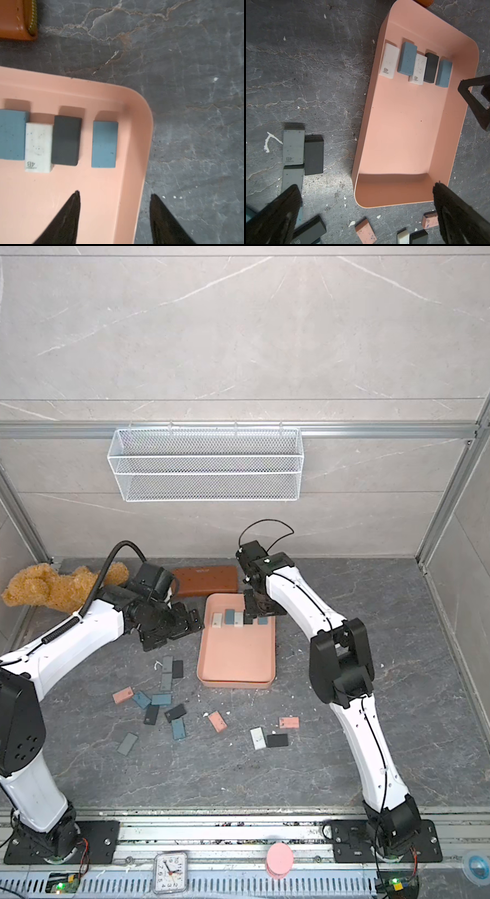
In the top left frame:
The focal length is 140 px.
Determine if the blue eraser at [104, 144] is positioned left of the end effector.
yes
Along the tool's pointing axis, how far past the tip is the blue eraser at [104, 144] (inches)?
2.1 inches ahead.
